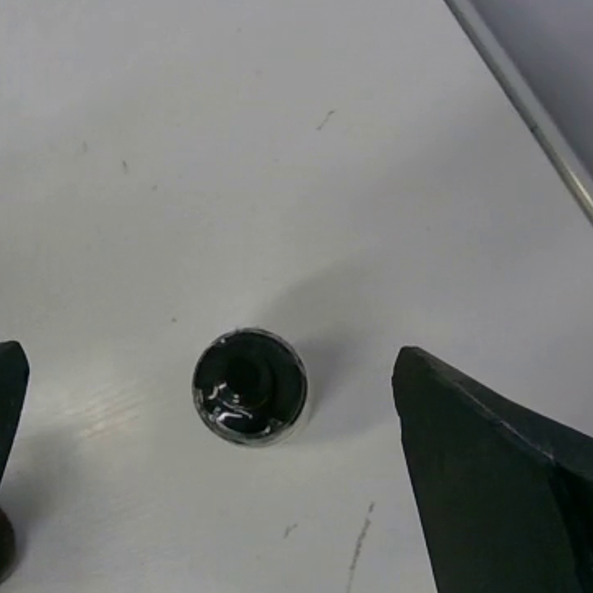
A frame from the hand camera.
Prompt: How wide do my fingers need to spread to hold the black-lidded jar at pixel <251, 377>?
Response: Best guess: 5.6cm.

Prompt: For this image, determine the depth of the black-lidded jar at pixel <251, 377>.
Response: I'd estimate 31.5cm.

